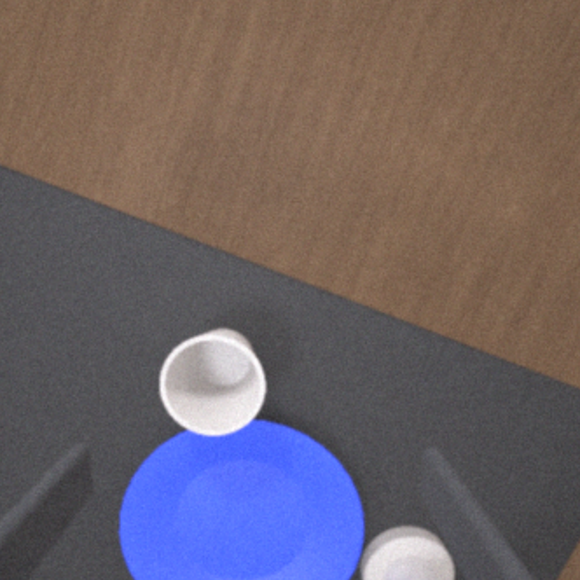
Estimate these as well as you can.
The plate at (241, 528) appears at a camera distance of 0.5 metres.
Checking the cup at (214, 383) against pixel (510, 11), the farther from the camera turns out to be pixel (510, 11).
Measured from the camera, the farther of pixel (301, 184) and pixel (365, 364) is pixel (301, 184).
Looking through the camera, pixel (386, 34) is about 1.3 metres away.
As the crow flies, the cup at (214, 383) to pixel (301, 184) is 1.0 metres.
